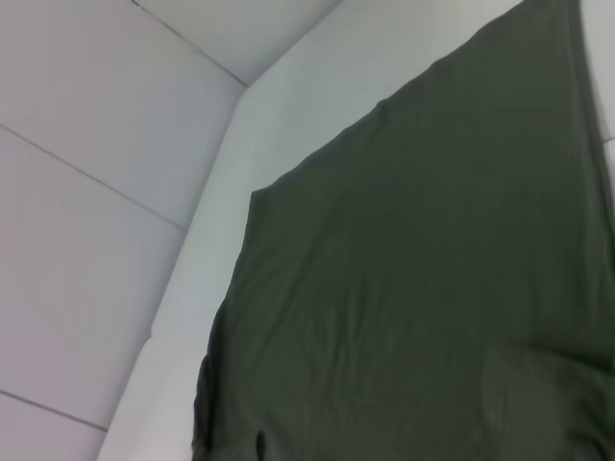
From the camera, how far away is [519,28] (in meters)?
0.560

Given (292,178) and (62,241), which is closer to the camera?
(292,178)

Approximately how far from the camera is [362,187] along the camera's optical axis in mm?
645

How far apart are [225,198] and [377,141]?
0.412 m

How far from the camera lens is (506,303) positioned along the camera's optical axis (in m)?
0.404

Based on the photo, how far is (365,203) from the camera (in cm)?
62.2

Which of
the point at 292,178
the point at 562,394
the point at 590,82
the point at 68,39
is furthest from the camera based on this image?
the point at 68,39

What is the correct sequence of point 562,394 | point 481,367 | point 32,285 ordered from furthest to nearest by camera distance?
point 32,285, point 481,367, point 562,394

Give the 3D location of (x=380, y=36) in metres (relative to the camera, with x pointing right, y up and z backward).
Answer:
(0.093, 0.275, -0.821)

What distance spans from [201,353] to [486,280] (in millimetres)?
462

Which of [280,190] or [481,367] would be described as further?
[280,190]

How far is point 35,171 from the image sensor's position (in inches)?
37.99

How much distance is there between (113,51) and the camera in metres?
1.108

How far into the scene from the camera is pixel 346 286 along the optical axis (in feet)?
1.880

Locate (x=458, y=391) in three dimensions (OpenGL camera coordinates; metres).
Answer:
(0.099, -0.108, -0.399)

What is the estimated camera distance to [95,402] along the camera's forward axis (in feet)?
3.050

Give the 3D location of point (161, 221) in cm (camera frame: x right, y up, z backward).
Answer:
(-28.0, 2.1, -107.8)

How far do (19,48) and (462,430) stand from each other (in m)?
0.966

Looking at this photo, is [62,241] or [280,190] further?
[62,241]

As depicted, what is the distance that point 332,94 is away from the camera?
854 millimetres

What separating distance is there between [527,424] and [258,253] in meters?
0.488

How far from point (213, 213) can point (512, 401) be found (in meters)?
0.735

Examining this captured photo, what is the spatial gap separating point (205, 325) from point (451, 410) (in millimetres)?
484
